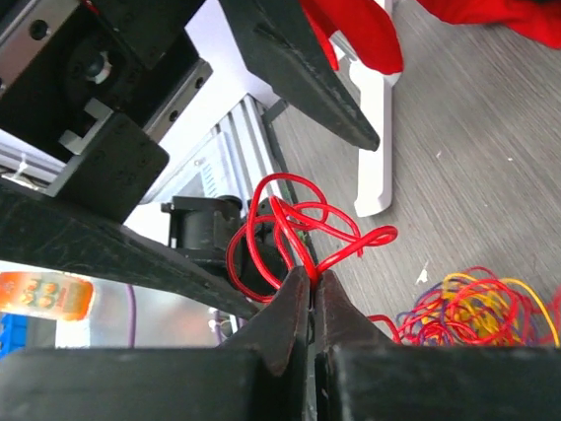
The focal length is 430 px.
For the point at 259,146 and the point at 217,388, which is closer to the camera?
the point at 217,388

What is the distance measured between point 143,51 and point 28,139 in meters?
0.05

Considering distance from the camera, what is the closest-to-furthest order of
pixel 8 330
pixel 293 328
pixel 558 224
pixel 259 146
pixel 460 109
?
pixel 293 328 < pixel 558 224 < pixel 460 109 < pixel 259 146 < pixel 8 330

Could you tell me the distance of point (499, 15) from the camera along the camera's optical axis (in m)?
0.39

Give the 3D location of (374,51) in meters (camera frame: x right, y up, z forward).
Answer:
(0.075, 0.126, 0.337)

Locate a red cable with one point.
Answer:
(302, 225)

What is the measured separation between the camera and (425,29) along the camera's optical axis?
476mm

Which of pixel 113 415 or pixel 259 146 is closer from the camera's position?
pixel 113 415

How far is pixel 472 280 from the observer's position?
34.0cm

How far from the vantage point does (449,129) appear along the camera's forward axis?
40.9 cm

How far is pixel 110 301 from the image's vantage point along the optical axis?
754mm

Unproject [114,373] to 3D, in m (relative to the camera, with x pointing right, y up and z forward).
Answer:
(-0.013, -0.013, 0.034)

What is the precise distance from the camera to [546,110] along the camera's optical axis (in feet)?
1.14

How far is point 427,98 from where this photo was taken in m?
0.44

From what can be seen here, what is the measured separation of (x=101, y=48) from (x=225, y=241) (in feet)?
0.86

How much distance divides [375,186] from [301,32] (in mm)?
280

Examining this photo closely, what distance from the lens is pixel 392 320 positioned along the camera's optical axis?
382 mm

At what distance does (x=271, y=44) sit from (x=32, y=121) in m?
0.09
